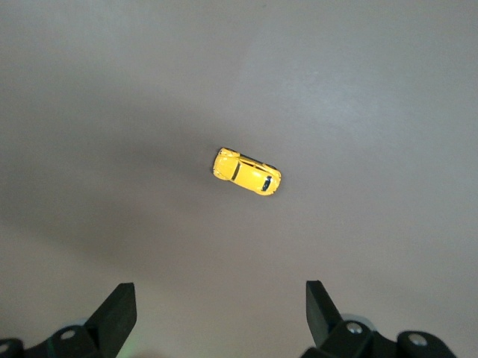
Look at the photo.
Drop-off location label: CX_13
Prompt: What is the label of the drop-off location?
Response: CX_13

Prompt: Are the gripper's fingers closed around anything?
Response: No

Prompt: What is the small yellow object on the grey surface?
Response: A toy car

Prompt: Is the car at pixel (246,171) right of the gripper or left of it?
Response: From what I can see, right.

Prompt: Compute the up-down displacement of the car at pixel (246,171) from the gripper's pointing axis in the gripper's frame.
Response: Should be 1.6 inches up.

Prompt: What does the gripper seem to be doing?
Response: Getting ready to pick something up

